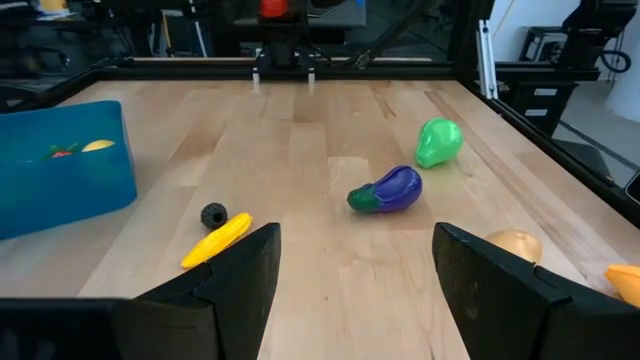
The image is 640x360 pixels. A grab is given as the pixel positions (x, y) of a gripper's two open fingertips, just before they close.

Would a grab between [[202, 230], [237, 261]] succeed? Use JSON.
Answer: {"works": false, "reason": "blocked"}

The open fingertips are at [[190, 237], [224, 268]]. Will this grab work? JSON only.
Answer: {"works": true}

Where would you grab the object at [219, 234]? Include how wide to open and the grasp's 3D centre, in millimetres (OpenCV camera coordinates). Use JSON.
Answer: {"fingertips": [[186, 234], [254, 256]], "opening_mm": 66, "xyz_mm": [-84, 50, 262]}

